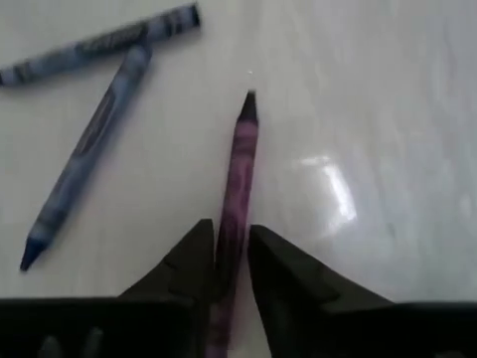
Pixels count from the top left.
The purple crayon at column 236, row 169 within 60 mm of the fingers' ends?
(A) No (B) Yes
B
